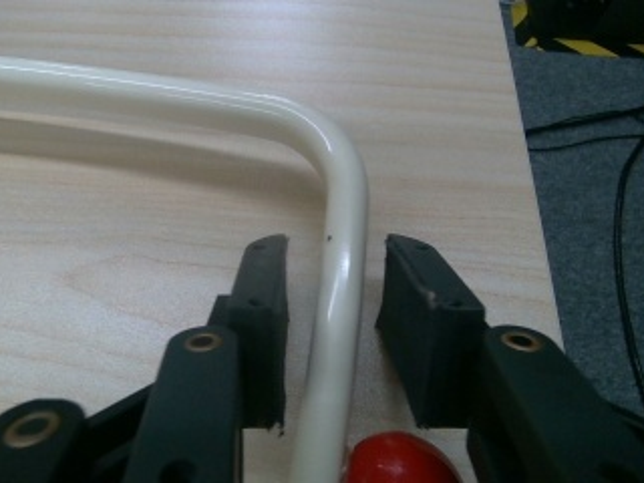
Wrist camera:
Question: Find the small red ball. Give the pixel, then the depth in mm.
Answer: (397,459), 66 millimetres

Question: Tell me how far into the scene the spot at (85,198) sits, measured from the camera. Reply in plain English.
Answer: From the look of it, the spot at (85,198) is 125 millimetres from the camera.

